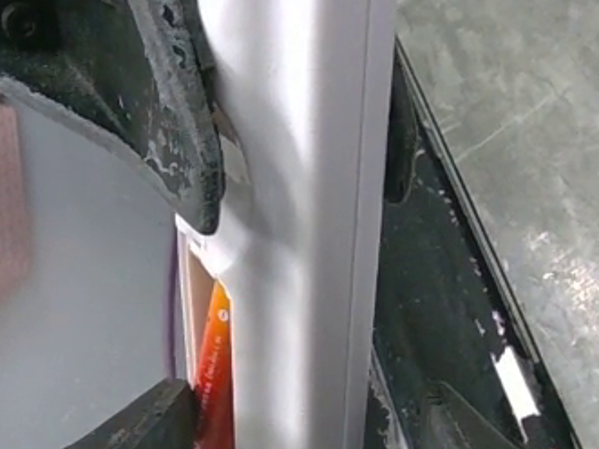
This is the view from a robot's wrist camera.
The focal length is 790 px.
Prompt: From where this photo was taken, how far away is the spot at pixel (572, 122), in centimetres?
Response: 31.9 centimetres

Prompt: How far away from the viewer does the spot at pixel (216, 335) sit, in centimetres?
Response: 13.7 centimetres

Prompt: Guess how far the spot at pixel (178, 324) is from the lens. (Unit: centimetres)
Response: 46.4 centimetres

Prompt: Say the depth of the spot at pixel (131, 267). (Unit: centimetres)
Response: 51.6 centimetres

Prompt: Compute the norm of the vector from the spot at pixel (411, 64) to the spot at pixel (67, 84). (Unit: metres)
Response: 0.267 metres

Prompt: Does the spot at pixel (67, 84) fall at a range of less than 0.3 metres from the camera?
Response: yes

